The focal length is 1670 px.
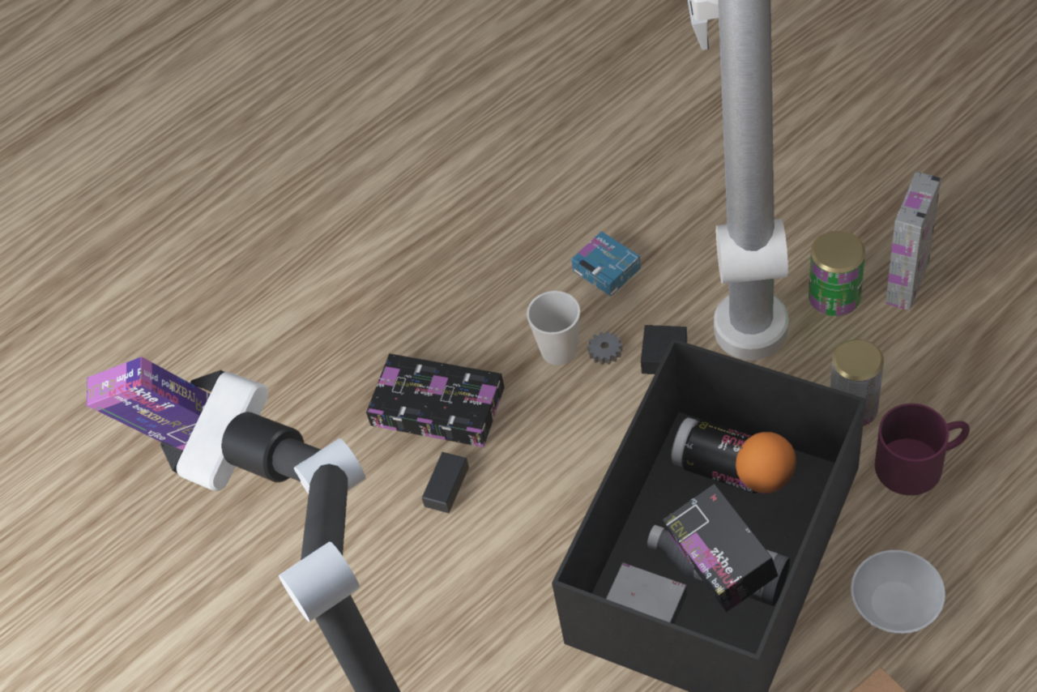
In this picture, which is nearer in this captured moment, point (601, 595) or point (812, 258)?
point (601, 595)

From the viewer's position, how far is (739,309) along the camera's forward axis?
2289 mm

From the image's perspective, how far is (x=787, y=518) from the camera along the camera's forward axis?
7.193ft

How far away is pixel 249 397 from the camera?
192.1 centimetres

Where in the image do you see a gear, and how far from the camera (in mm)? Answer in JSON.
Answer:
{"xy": [603, 343], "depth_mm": 2374}

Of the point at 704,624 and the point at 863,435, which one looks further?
the point at 863,435

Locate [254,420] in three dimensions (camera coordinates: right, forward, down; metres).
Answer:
(-0.298, 1.891, 0.085)

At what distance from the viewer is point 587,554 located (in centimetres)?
208.4

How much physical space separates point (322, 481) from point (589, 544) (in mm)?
434

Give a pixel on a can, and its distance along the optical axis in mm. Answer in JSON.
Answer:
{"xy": [836, 273], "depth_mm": 2284}

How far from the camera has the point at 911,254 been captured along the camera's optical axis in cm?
226.2

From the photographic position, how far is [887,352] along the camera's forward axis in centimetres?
232.7

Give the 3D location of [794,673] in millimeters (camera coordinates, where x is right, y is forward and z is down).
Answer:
(341, 2071, 406)

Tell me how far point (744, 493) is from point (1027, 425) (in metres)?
0.392

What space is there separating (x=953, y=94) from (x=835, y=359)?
625 millimetres

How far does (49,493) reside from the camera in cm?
234.7

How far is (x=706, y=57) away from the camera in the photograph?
2.687 m

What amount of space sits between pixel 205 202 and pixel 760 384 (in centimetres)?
96.9

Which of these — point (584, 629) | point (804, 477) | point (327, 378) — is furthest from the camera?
point (327, 378)
